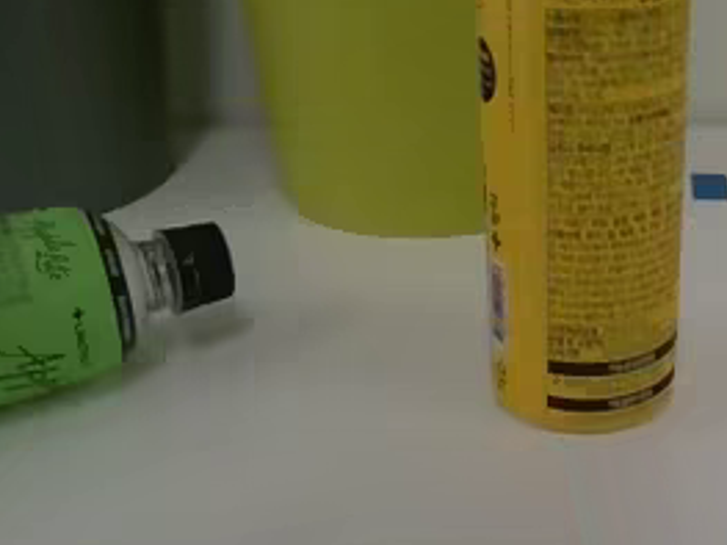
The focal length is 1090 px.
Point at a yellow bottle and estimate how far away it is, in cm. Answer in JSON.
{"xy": [587, 134], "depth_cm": 31.0}
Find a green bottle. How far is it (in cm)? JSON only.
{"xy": [6, 316], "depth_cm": 35.0}
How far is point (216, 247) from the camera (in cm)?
40.2
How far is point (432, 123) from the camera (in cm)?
48.1
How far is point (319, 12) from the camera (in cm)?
46.5
